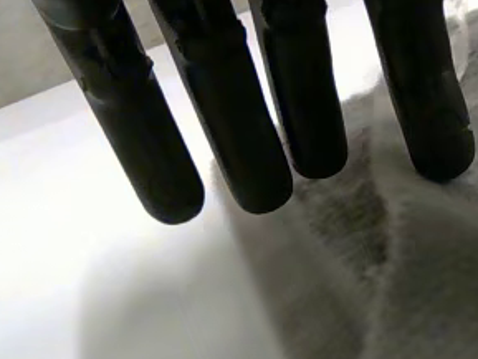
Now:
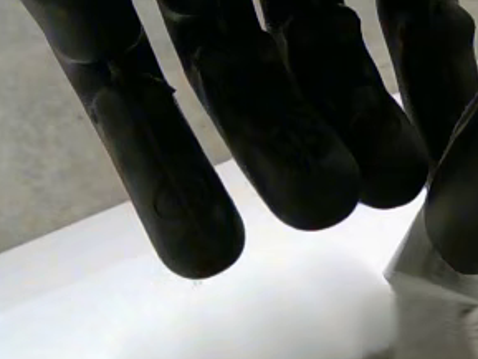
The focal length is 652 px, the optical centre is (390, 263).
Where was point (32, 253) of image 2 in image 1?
[48, 99]
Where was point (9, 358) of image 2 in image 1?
[50, 156]
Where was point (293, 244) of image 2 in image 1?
hidden
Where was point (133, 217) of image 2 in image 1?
hidden
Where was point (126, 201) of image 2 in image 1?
hidden
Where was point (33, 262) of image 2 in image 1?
[52, 103]
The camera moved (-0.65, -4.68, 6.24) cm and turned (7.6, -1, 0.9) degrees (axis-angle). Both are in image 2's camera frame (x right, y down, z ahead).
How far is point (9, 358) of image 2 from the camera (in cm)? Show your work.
Match in image 1: (50, 156)
Lens distortion: small
With the camera's turn undone = (50, 156) rotated by (-7.6, 1, -0.9) degrees = (67, 249)
Shift in y = 249 - 358 = -109 px
Pixels from centre = 249 - 263 = -14 px
Depth = (focal length · move down - pixels from centre · move ahead) / shift = (652 · (-4.68) - (-14) · 6.24) / (-109) = (-3051.36 - (-87.36)) / (-109) = -2964 / (-109) = 27.2 cm
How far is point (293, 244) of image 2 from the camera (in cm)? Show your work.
Match in image 1: hidden, so can't triangulate
Estimated depth ≈ 28.9 cm
